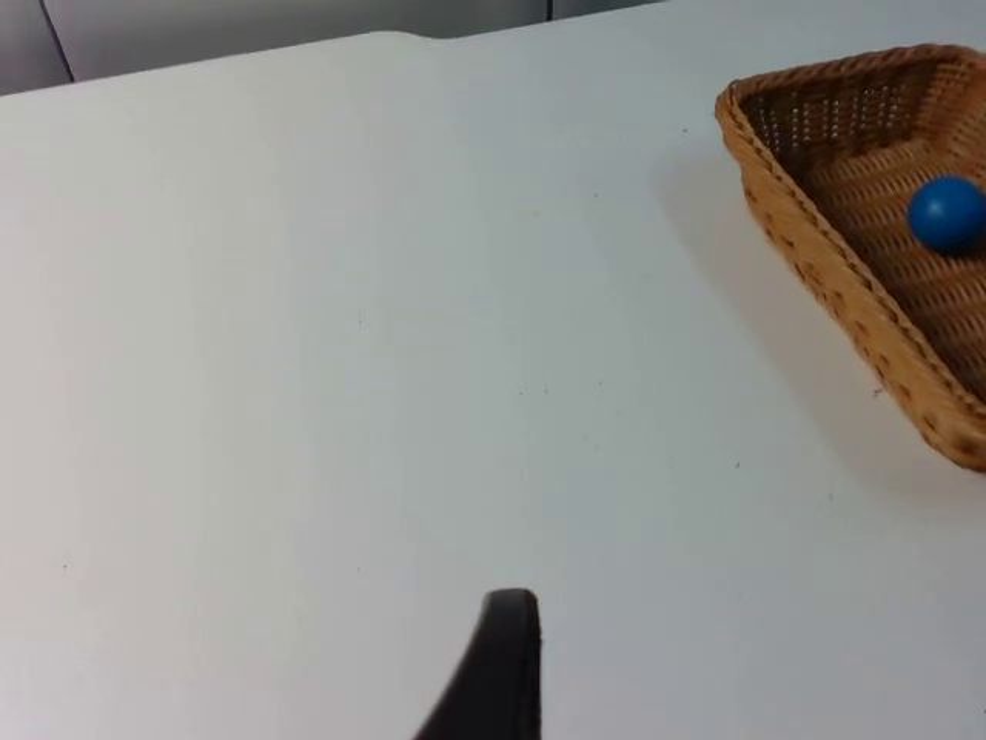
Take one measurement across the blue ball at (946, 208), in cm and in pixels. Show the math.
True size ≈ 4.7 cm
Opposite edges: (946, 176), (946, 255)
Size in the image = 255 − 176 = 79 px
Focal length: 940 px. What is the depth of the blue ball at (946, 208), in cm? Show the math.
Distance from the camera = focal length × true size ÷ size in the image = 940 × 4.7 ÷ 79 = 55.9 cm
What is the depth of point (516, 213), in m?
0.628
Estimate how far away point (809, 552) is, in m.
0.460
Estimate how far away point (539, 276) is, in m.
0.588
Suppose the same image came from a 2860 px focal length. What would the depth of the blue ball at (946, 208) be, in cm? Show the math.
Distance from the camera = focal length × true size ÷ size in the image = 2860 × 4.7 ÷ 79 = 170.2 cm
